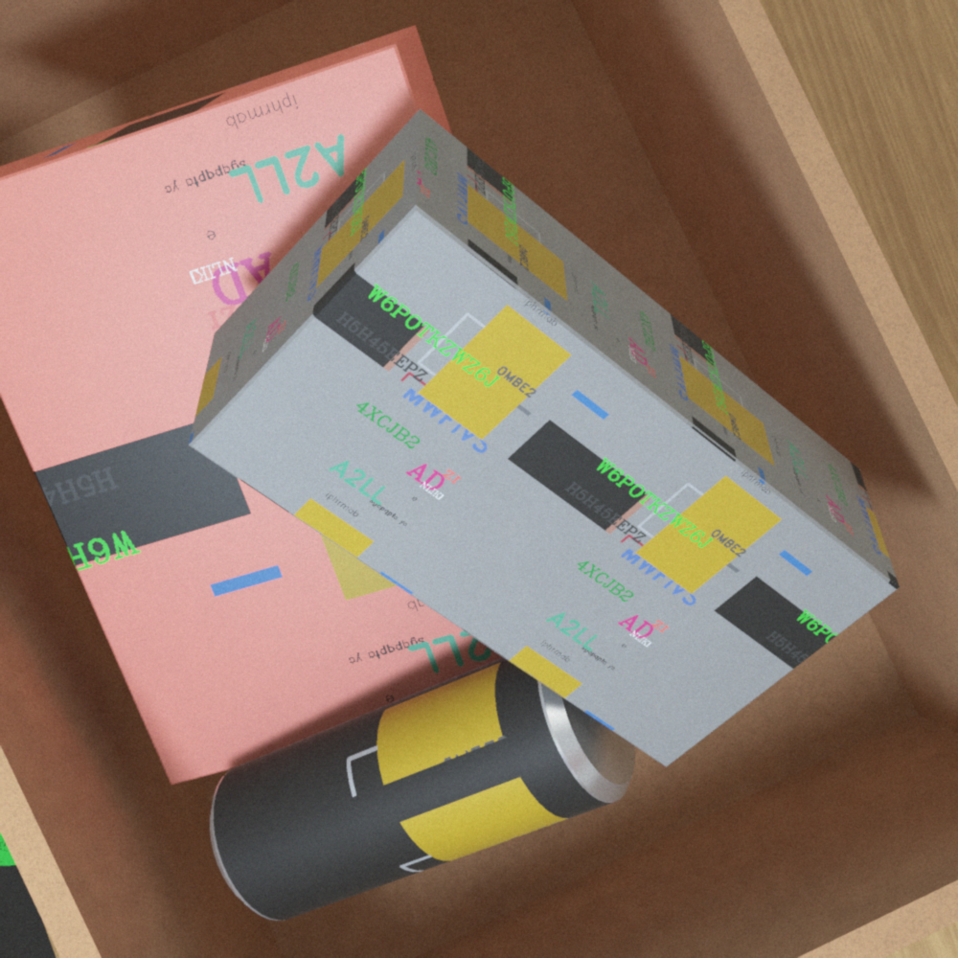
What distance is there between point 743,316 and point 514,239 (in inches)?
9.82

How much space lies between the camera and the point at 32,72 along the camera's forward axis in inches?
25.69

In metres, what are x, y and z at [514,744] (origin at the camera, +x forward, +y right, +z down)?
(0.502, 0.011, 0.078)

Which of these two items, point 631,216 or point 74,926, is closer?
point 74,926

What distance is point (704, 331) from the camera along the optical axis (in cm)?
70.9

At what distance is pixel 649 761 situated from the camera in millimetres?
706

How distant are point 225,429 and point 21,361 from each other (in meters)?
0.122

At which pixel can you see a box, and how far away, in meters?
[538,450], 0.447 meters

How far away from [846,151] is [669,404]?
1.036 ft

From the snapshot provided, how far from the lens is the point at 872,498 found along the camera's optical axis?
602 millimetres

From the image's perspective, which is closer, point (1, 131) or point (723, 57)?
point (723, 57)

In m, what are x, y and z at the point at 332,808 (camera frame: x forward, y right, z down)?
(0.529, -0.045, 0.102)

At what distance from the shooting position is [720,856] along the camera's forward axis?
2.081 ft

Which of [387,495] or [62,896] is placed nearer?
[387,495]

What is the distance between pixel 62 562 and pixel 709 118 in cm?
29.4

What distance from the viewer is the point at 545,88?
2.334ft

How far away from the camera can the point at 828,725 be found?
70.7cm

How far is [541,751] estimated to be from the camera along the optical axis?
499 millimetres
